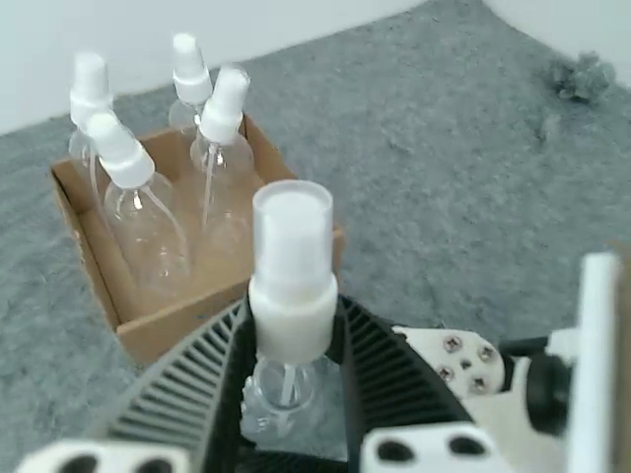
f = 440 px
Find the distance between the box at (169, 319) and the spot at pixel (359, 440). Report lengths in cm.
approximately 20.8 centimeters
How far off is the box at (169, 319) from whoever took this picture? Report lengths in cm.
approximately 26.2 centimeters
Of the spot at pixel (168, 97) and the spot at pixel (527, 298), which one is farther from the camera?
the spot at pixel (168, 97)
